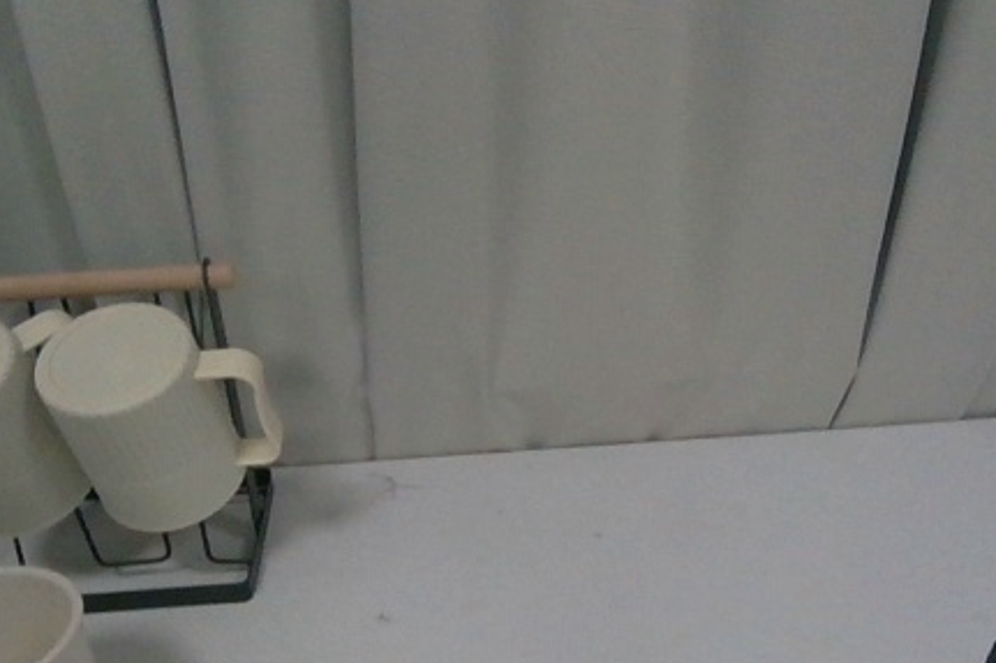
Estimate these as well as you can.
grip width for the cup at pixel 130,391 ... 10 centimeters
